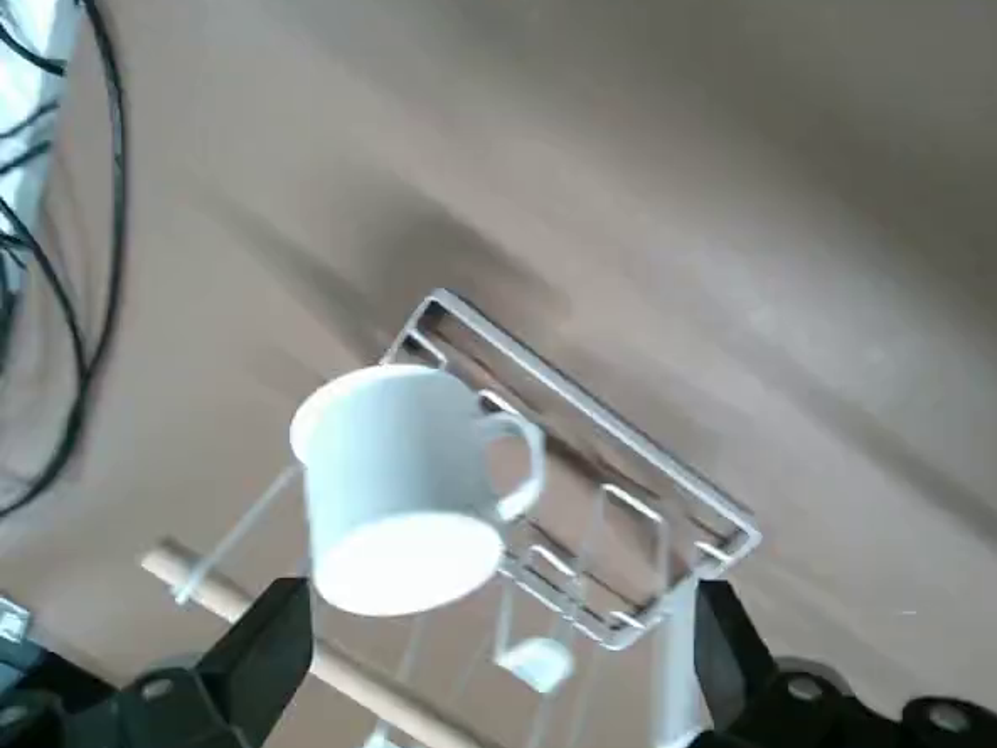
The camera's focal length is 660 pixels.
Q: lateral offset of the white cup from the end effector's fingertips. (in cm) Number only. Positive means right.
-3.7

